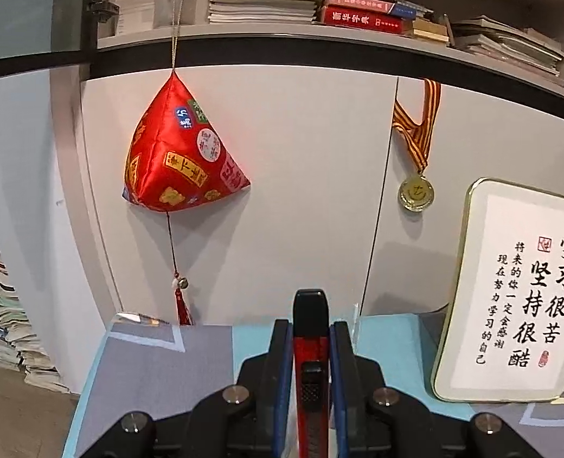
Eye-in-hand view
[INFO] which farther point (412, 373) or point (103, 110): Point (103, 110).
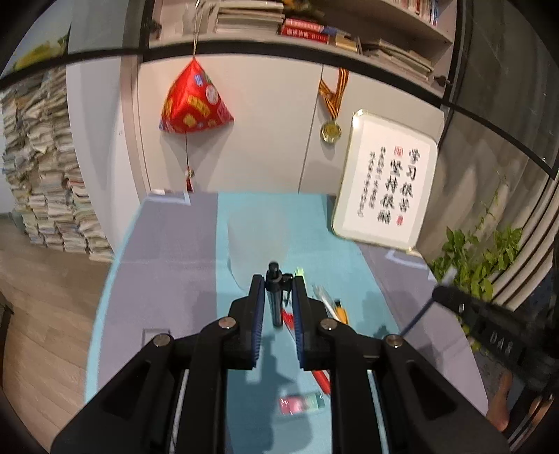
[INFO] which farther point (177, 181) or point (385, 125): Point (177, 181).
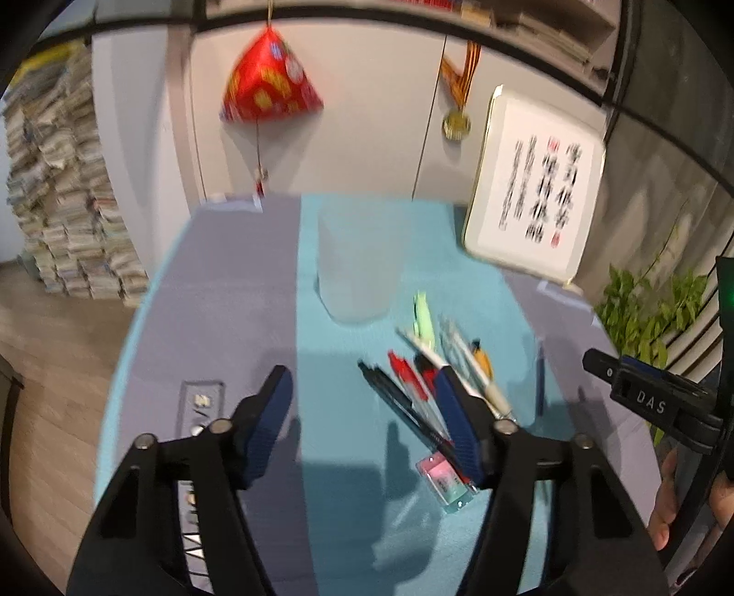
[INFO] which farther point (186, 310) or point (200, 168): Point (200, 168).
